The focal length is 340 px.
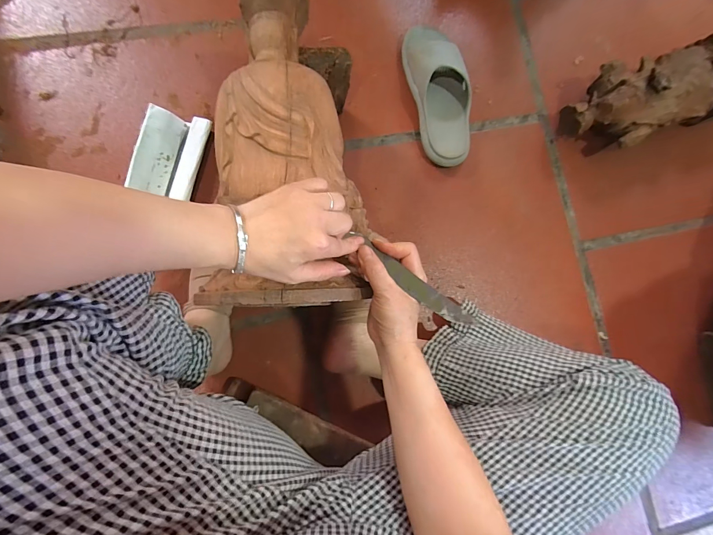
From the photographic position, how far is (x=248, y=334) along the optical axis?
0.556 metres

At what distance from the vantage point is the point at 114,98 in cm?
57.8

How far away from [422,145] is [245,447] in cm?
53.0

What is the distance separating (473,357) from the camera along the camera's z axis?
482 mm

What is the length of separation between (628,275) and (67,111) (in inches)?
40.84

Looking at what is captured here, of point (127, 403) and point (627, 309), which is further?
point (627, 309)

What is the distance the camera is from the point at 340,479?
36.5 cm

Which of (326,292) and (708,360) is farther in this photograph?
(708,360)

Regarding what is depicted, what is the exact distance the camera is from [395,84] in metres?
0.631

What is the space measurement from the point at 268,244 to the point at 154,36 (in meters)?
0.567

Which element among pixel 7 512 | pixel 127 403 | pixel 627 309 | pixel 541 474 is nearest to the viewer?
pixel 7 512

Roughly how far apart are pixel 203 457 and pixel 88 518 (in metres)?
0.076

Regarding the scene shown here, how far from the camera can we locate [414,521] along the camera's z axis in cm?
33.4

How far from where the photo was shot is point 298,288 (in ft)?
1.170

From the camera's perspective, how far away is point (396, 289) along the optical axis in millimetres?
367

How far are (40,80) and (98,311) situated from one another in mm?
601

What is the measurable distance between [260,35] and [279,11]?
37mm

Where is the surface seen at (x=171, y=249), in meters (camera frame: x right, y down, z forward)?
(-0.126, -0.012, 0.234)

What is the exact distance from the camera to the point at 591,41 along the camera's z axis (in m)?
0.681

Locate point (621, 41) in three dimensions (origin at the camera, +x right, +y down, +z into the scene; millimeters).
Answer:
(530, -451, 684)

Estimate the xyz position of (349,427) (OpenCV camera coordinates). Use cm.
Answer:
(-1.1, 25.5, 54.8)

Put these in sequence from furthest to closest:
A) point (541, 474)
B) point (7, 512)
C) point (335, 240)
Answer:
point (541, 474) > point (335, 240) > point (7, 512)

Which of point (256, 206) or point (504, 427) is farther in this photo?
point (504, 427)
